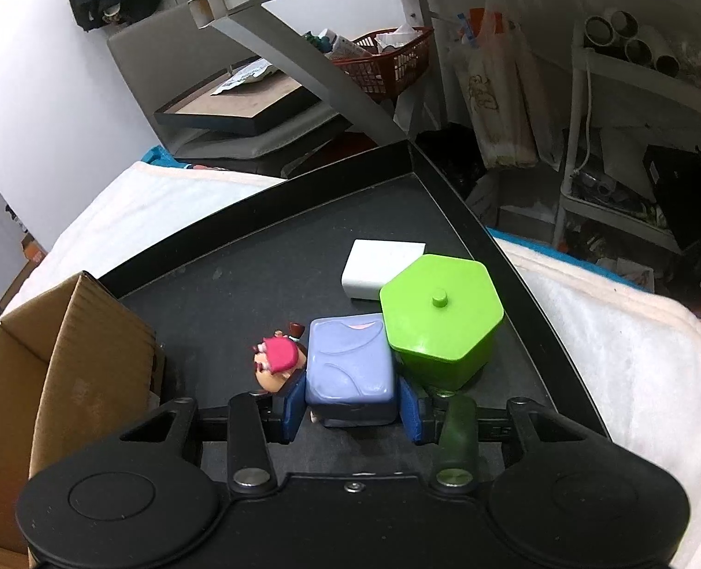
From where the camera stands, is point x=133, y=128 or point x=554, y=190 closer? The closer one is point x=554, y=190.
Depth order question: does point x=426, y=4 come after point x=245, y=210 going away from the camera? yes
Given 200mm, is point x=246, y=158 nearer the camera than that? no
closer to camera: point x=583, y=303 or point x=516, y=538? Closer: point x=516, y=538
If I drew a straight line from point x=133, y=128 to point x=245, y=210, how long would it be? 1514mm
